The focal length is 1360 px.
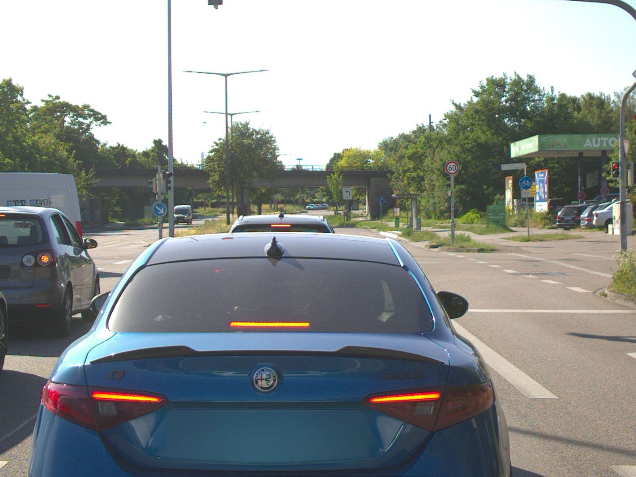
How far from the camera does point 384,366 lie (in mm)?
4637

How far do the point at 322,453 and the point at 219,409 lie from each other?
0.38 meters

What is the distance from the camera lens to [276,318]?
4746 mm

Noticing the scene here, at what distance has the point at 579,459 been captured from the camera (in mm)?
8486

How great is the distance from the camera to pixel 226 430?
4468mm

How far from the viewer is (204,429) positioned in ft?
14.6

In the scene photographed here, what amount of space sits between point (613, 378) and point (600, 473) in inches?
190

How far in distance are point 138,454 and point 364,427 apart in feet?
2.51

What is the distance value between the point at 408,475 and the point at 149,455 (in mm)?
881

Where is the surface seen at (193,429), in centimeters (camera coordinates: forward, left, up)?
(442, 40, -62)

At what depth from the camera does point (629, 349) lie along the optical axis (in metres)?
15.6

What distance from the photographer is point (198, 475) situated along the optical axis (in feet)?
15.1

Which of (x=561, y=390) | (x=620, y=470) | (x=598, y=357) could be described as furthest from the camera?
(x=598, y=357)

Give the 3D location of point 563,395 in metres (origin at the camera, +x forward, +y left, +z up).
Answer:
(11.58, -2.09, -1.33)

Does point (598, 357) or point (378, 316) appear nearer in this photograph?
point (378, 316)

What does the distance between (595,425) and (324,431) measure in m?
5.70

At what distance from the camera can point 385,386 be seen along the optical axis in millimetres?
4597

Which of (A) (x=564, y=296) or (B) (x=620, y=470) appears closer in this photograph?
(B) (x=620, y=470)

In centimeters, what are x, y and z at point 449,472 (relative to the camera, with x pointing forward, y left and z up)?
(461, -45, -79)

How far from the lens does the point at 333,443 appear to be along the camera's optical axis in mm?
4585

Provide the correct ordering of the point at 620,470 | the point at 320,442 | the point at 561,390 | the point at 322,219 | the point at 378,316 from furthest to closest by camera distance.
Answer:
the point at 322,219, the point at 561,390, the point at 620,470, the point at 378,316, the point at 320,442

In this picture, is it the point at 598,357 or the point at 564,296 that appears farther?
the point at 564,296

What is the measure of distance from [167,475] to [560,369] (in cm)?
937
